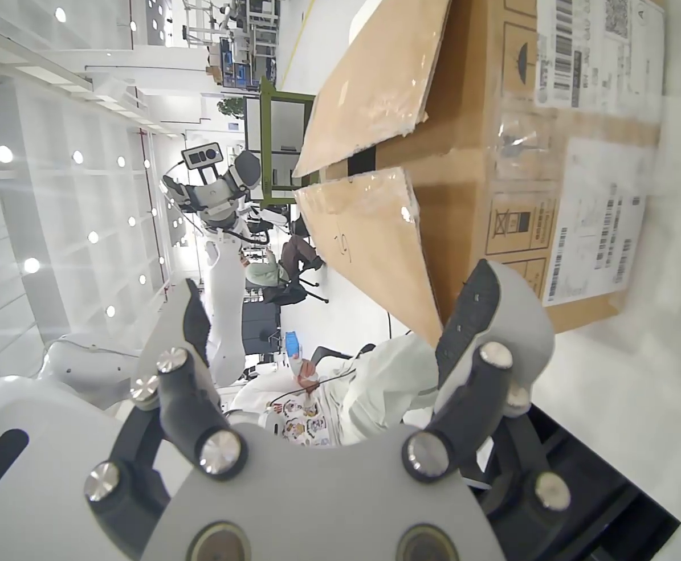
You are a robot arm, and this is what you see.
1. At what distance from the camera does the surface at column 334, row 303 appear? Measure in inches.
115.2 inches.
2. Which has the larger depth value, the surface at column 524, row 474 or the surface at column 404, row 406?
Looks like the surface at column 404, row 406.
3. The surface at column 547, row 25 and the surface at column 564, row 167: which is further from the camera?
The surface at column 564, row 167 lies farther out.
